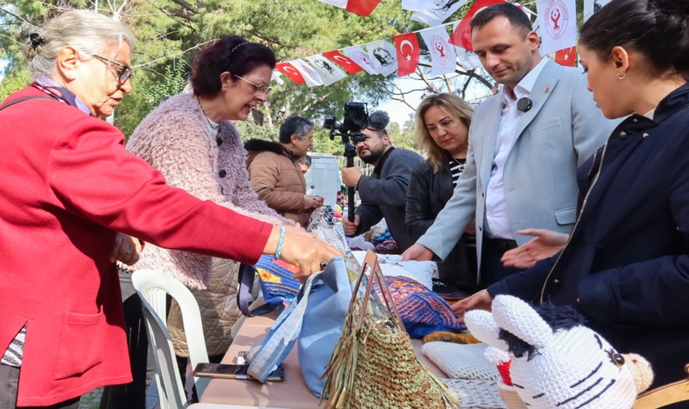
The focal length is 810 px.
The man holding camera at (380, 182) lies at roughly 13 feet from the camera.
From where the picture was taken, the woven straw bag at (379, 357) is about 5 feet away.
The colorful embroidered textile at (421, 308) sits 8 feet from the camera.
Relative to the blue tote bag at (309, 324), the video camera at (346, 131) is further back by 7 feet.
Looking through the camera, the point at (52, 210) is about 6 feet away.
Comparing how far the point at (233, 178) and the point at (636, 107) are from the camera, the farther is the point at (233, 178).
